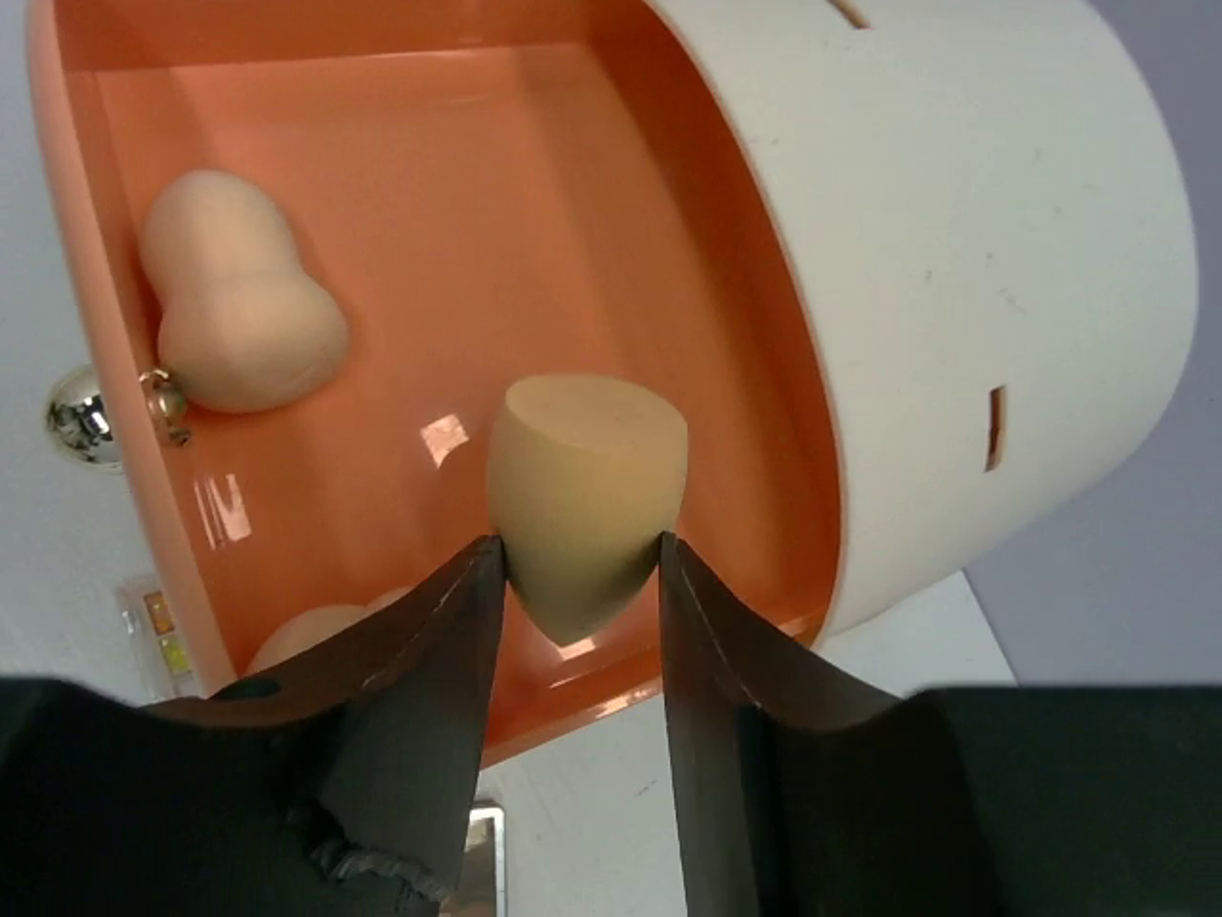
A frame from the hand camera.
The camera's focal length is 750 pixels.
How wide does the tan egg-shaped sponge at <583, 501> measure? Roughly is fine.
4 centimeters
